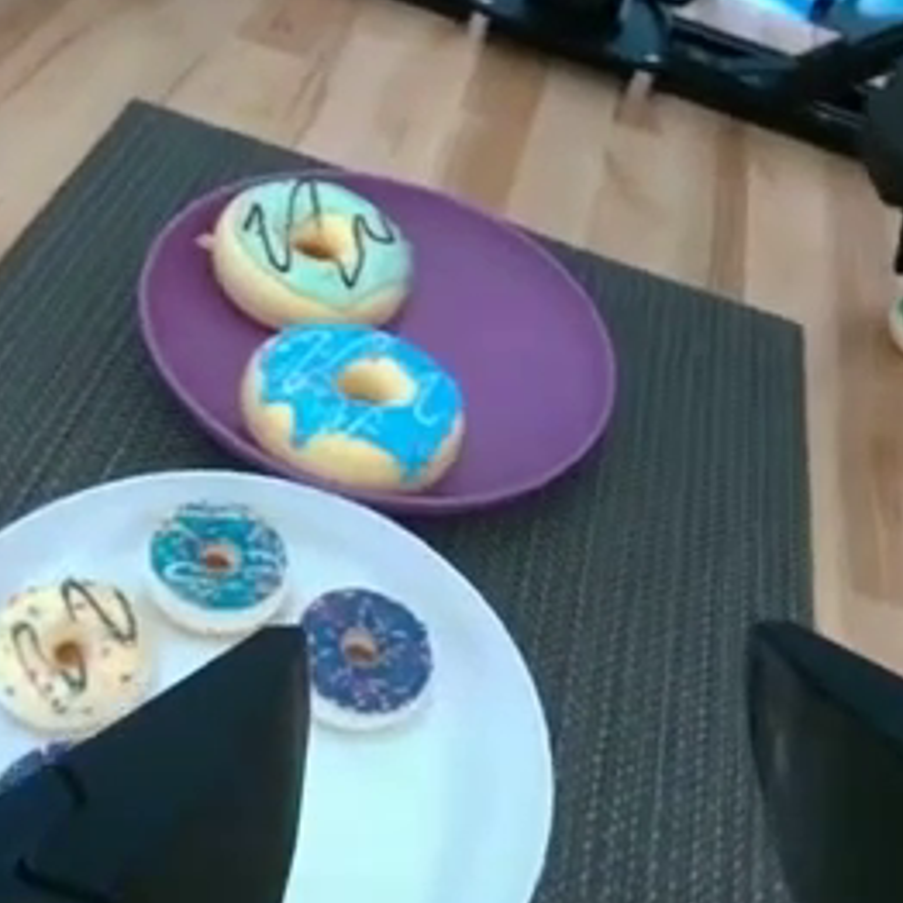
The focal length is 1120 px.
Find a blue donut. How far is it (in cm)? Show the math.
Position in the image: (215, 546)
Edge pixels: (149, 550), (283, 562)
Size in the image = sqrt((283 - 149)^2 + (562 - 550)^2) = 135 px
Physical size ≈ 4.4 cm
Distance from the camera = focal length * physical size / size in the image = 1120 * 4.4 / 135 = 36.5 cm
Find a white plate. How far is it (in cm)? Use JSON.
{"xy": [422, 825], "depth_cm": 34.1}
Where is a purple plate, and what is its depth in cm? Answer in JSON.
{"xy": [501, 315], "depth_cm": 51.0}
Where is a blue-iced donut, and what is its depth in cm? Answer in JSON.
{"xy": [370, 660], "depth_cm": 35.9}
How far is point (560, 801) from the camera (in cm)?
36.5
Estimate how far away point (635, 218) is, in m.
0.607
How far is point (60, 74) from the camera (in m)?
0.558
